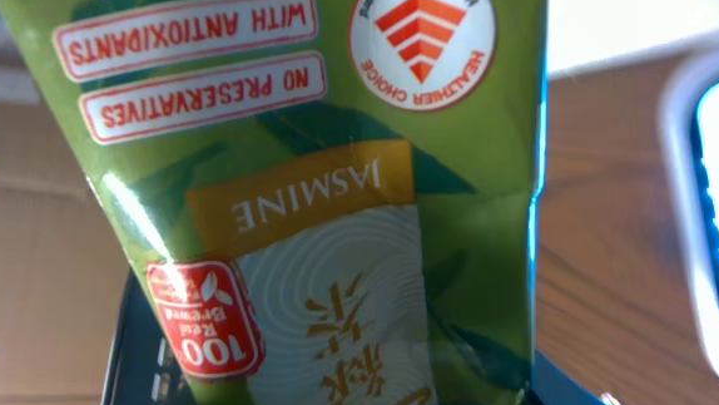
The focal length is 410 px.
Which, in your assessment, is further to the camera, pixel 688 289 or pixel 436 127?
pixel 688 289

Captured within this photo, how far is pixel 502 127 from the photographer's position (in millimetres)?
60

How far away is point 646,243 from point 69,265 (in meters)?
0.83

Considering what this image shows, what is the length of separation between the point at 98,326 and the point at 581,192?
32.52 inches

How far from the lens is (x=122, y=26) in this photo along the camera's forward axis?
0.05 meters

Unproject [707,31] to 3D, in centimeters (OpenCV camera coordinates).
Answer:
(17.2, -8.4, 19.5)

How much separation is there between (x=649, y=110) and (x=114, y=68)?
0.842ft

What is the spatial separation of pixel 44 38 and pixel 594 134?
275 mm

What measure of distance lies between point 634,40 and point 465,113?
0.24 metres

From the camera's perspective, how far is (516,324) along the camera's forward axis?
0.07m

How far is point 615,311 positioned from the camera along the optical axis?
0.22 meters

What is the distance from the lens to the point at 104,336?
0.76 meters

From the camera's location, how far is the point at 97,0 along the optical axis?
0.05 metres

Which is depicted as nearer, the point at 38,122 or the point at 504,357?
the point at 504,357

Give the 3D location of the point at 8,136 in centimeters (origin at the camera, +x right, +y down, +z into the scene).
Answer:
(-57.6, -10.9, 66.4)

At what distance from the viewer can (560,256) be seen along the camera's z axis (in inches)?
10.24

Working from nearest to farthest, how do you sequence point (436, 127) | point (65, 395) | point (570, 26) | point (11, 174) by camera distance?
point (436, 127)
point (570, 26)
point (11, 174)
point (65, 395)

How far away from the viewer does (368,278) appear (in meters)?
0.06

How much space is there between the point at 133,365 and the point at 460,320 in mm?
398

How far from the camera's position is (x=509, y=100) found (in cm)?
6.0

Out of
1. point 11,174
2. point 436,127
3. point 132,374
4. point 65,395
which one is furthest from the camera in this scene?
point 65,395

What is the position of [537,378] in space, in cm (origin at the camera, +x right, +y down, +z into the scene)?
(2.7, 2.6, 6.2)

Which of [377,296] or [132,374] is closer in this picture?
[377,296]
